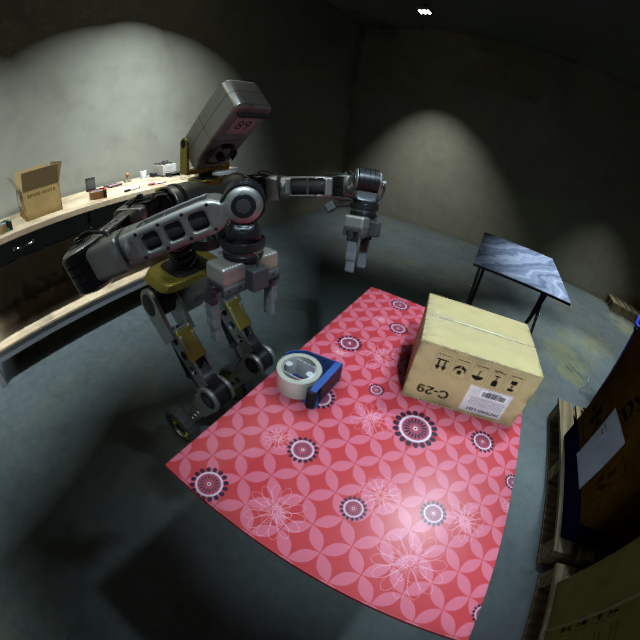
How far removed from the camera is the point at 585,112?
103.06 inches

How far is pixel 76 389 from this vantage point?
1.43 m

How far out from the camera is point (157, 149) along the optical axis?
7.310 feet

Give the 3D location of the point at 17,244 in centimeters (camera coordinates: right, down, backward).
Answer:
(-167.1, -41.7, -116.5)

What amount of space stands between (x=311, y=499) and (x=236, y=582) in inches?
30.70

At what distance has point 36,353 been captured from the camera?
1579 mm

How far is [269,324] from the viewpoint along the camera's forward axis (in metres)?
2.18

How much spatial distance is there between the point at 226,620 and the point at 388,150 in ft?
18.07

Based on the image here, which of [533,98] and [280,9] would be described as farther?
[533,98]

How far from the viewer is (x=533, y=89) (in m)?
2.90

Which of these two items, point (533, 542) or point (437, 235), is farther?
point (437, 235)

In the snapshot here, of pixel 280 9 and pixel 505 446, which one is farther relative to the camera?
pixel 280 9

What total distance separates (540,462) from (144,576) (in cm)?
195.2

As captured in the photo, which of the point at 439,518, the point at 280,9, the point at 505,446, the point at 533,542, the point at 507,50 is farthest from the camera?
the point at 507,50

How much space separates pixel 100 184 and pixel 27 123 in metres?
0.82

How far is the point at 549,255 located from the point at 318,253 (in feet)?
11.48

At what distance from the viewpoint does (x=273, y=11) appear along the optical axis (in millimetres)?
2321

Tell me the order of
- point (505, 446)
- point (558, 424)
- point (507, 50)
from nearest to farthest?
point (505, 446)
point (558, 424)
point (507, 50)

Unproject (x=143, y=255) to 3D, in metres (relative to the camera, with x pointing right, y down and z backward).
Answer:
(-0.259, -0.094, -0.413)

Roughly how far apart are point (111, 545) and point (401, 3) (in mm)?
5516

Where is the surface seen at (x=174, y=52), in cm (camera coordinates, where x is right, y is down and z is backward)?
(-123.2, -226.5, -183.0)

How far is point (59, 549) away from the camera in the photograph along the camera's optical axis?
0.73m

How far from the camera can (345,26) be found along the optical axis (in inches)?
131.23
